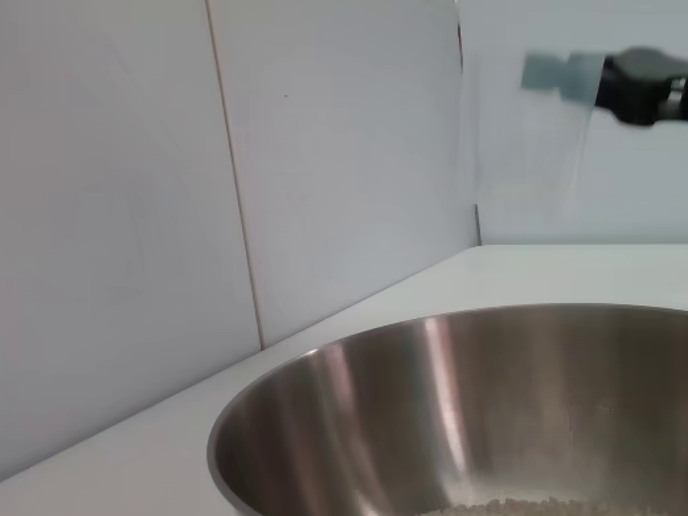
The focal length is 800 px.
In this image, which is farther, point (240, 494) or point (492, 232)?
point (492, 232)

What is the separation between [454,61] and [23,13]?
1.731 ft

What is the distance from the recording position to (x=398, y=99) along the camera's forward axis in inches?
32.99

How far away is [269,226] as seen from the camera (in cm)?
69.1

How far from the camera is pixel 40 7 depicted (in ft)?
1.717

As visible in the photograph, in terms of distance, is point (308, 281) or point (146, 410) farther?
point (308, 281)

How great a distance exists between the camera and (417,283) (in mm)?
831

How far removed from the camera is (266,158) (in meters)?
0.687

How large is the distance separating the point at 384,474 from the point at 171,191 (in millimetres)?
315

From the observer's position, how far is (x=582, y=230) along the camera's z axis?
89.4 centimetres

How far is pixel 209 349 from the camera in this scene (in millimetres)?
641

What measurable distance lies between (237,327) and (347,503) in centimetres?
32.1

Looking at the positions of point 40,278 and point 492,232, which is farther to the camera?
point 492,232

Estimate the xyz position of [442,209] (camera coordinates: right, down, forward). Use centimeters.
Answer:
(11.1, -5.5, 90.8)

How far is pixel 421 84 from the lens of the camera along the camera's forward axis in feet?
2.850

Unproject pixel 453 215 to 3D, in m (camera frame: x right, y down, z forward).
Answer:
(0.126, -0.050, 0.926)

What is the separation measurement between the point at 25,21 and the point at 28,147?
0.079 metres

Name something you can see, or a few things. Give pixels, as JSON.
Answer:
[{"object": "cup", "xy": [524, 152]}]
